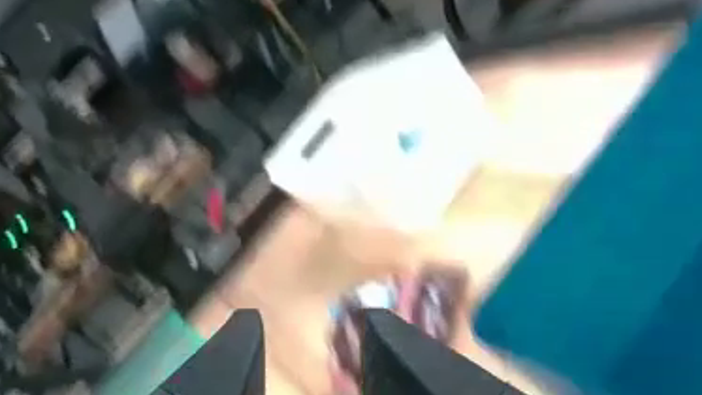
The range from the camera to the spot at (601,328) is 28.5 cm.
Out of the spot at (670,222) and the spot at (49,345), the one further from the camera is the spot at (49,345).
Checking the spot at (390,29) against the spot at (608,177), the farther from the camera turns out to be the spot at (390,29).
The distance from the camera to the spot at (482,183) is 47.5 cm.
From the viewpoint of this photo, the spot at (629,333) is 28.9 cm away.
